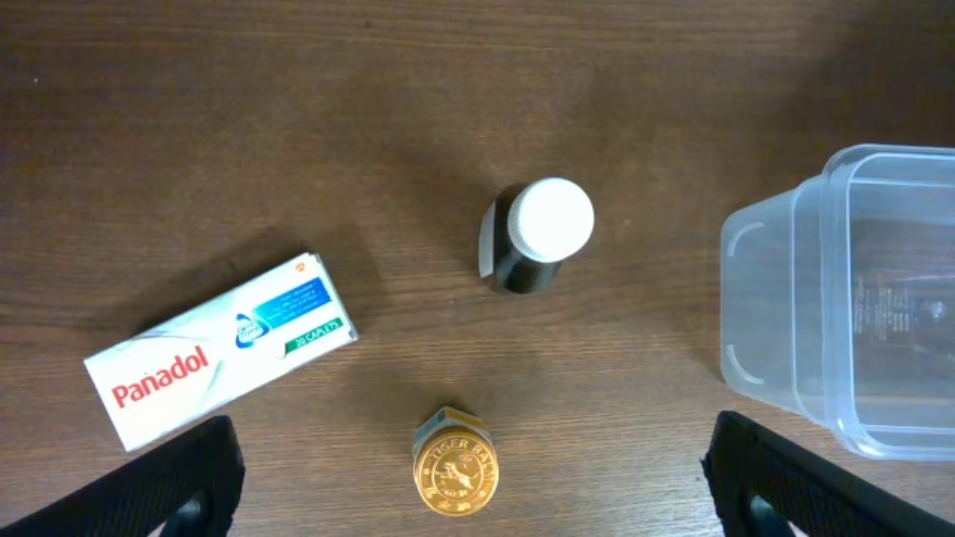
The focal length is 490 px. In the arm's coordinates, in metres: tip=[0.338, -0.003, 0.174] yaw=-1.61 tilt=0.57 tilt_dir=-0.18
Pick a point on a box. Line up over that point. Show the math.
Box: pixel (266, 327)
Going straight down, the gripper lands at: (448, 361)
Error right in the image ≈ -0.093 m
Error up in the image ≈ 0.019 m
Image right, in the arm's axes = (cos(yaw), sin(yaw)) = (cos(-1.61), sin(-1.61)) = (-0.039, -0.999)
Image up, in the arm's axes = (-sin(yaw), cos(yaw)) = (0.999, -0.039)
Move = error right · image right + error up · image up = -0.093 · (-0.039, -0.999) + 0.019 · (0.999, -0.039) = (0.023, 0.092) m
Goal = tip + move = (0.338, -0.003) + (0.023, 0.092) = (0.361, 0.089) m
Distance to move = √(0.023² + 0.092²) = 0.095 m
Lined up before moving (within 0.02 m)? 0.095 ≥ 0.02, so no
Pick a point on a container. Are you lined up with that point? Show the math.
Container: pixel (837, 269)
Going straight down, the gripper lands at: (448, 361)
Error right in the image ≈ 0.167 m
Error up in the image ≈ 0.048 m
Image right, in the arm's axes = (cos(yaw), sin(yaw)) = (cos(-1.61), sin(-1.61)) = (-0.039, -0.999)
Image up, in the arm's axes = (-sin(yaw), cos(yaw)) = (0.999, -0.039)
Move = error right · image right + error up · image up = 0.167 · (-0.039, -0.999) + 0.048 · (0.999, -0.039) = (0.041, -0.169) m
Goal = tip + move = (0.338, -0.003) + (0.041, -0.169) = (0.379, -0.172) m
Distance to move = √(0.041² + (-0.169)²) = 0.174 m
Lined up (within 0.02 m)? 0.174 ≥ 0.02, so no
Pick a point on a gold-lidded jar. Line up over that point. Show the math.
Gold-lidded jar: pixel (455, 457)
Going straight down, the gripper lands at: (448, 361)
Error right in the image ≈ 0.003 m
Error up in the image ≈ -0.040 m
Image right, in the arm's axes = (cos(yaw), sin(yaw)) = (cos(-1.61), sin(-1.61)) = (-0.039, -0.999)
Image up, in the arm's axes = (-sin(yaw), cos(yaw)) = (0.999, -0.039)
Move = error right · image right + error up · image up = 0.003 · (-0.039, -0.999) + (-0.040) · (0.999, -0.039) = (-0.040, -0.001) m
Goal = tip + move = (0.338, -0.003) + (-0.040, -0.001) = (0.298, -0.004) m
Distance to move = √((-0.040)² + (-0.001)²) = 0.040 m
Lined up before moving (within 0.02 m)? 0.040 ≥ 0.02, so no
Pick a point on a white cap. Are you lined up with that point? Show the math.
White cap: pixel (552, 209)
Going straight down, the gripper lands at: (448, 361)
Error right in the image ≈ 0.035 m
Error up in the image ≈ 0.064 m
Image right, in the arm's axes = (cos(yaw), sin(yaw)) = (cos(-1.61), sin(-1.61)) = (-0.039, -0.999)
Image up, in the arm's axes = (-sin(yaw), cos(yaw)) = (0.999, -0.039)
Move = error right · image right + error up · image up = 0.035 · (-0.039, -0.999) + 0.064 · (0.999, -0.039) = (0.063, -0.037) m
Goal = tip + move = (0.338, -0.003) + (0.063, -0.037) = (0.401, -0.040) m
Distance to move = √(0.063² + (-0.037)²) = 0.073 m
Lined up (within 0.02 m)? 0.073 ≥ 0.02, so no
